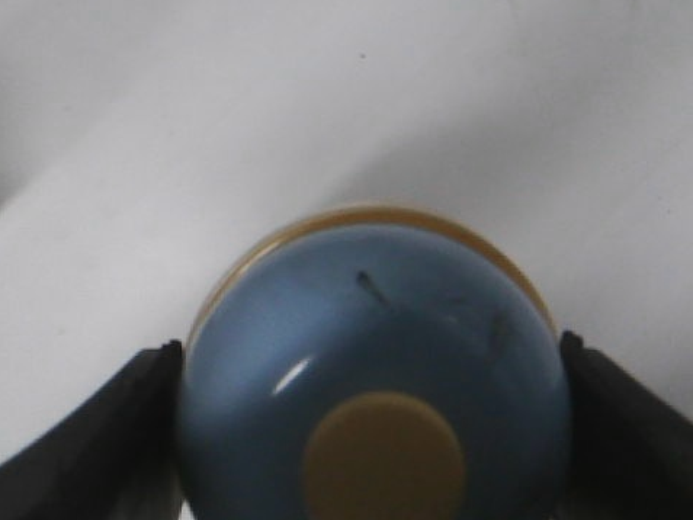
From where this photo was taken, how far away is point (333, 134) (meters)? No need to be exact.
Approx. 0.20 meters

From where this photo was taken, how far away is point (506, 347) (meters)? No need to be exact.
Approx. 0.09 meters

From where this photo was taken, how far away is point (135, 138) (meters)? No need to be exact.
Approx. 0.20 meters

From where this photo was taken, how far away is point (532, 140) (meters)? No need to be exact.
Approx. 0.19 meters

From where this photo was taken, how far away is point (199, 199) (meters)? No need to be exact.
Approx. 0.20 meters

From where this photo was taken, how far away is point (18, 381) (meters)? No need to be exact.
Approx. 0.21 meters

